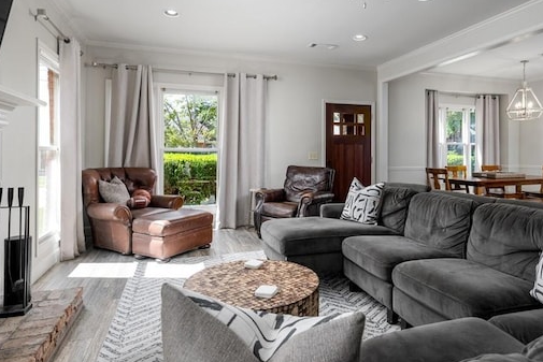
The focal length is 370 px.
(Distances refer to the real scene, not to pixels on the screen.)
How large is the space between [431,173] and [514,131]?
3111 millimetres

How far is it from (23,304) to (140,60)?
400 cm

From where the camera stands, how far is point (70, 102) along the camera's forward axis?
165 inches

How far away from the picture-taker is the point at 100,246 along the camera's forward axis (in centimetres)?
452

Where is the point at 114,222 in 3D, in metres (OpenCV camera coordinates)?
(-1.76, 0.47, 4.29)

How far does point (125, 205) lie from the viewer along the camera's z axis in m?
4.38

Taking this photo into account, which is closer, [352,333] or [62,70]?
[352,333]

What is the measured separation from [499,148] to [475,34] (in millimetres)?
3797

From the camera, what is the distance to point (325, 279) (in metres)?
3.37

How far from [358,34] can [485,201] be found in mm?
2943

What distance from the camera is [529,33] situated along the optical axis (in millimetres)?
3610

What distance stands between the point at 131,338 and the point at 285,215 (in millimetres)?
2606

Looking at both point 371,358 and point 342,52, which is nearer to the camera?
point 371,358

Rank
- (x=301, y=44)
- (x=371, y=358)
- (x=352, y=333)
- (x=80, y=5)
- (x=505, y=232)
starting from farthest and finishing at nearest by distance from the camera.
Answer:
(x=301, y=44)
(x=80, y=5)
(x=505, y=232)
(x=371, y=358)
(x=352, y=333)

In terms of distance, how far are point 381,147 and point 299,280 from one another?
461 centimetres

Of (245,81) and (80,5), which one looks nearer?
(80,5)

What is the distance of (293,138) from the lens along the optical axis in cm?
607

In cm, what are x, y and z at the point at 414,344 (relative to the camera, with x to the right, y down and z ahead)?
(50, 57, 125)

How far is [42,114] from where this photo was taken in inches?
154

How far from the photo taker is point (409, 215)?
3.21 metres

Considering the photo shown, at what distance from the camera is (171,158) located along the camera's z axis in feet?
18.8

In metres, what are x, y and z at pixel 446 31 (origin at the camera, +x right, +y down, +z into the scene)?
(2.21, -1.88, 4.42)

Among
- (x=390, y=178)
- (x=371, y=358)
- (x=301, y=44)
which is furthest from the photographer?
(x=390, y=178)
